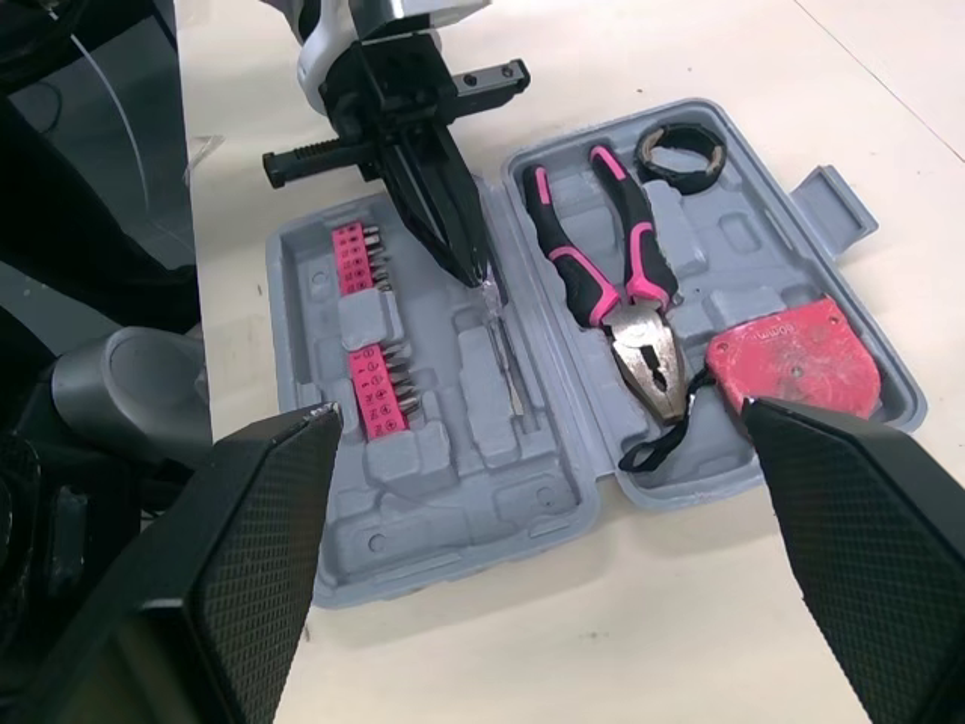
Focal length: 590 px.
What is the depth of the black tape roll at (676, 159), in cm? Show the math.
Physical size ~ 4.4 cm
Edges: (637, 159), (726, 159)
Apparent size = 726 - 637 = 89 px
Depth = focal length * physical size / apparent size = 590 * 4.4 / 89 = 29.2 cm
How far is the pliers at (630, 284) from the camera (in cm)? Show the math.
Physical size ~ 4.9 cm
Edges: (568, 307), (670, 270)
Apparent size = sqrt((670 - 568)**2 + (307 - 270)**2) = 109 px
Depth = focal length * physical size / apparent size = 590 * 4.9 / 109 = 26.5 cm
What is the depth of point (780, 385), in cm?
23.0
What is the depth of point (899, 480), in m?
0.07
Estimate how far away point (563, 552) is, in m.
0.23
